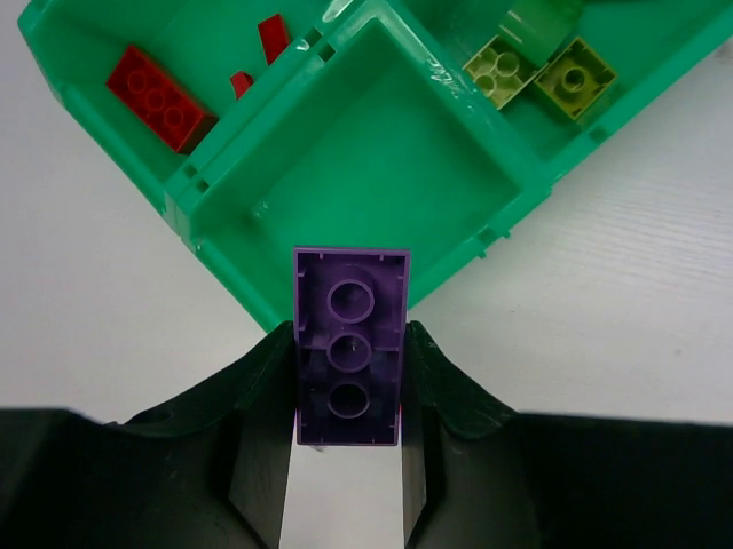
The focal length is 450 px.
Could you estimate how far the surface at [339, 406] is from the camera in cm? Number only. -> 13
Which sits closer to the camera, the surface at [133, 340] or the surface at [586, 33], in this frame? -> surface at [586, 33]
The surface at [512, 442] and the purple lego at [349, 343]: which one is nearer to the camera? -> surface at [512, 442]
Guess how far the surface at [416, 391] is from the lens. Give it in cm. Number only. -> 9
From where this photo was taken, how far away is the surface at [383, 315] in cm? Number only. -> 13
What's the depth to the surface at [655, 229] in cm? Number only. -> 27
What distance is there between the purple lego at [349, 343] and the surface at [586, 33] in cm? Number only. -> 25
